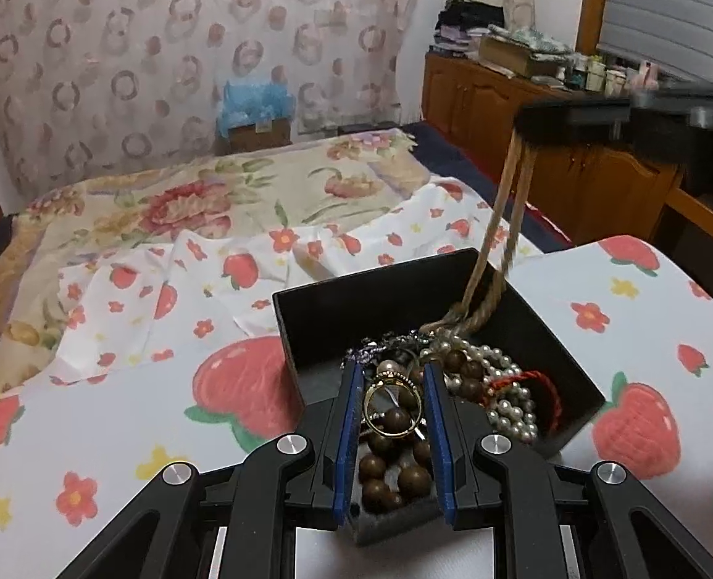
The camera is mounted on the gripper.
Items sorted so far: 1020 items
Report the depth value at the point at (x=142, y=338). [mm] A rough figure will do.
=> 538mm
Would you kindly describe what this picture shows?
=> A gripper holds a small item above an open container of beaded jewelry on a fruit-and-flower patterned cloth, with a floral-covered bed and a cabinet in the background.
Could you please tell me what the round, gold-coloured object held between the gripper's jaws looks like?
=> A gold-coloured ring
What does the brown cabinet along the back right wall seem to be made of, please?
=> Wood
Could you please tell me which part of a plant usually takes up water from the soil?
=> The roots usually take up water from the soil.
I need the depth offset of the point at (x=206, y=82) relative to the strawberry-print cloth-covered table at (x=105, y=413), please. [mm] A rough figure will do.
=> 1366mm
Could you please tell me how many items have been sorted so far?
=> So far, 1020 items have been sorted.
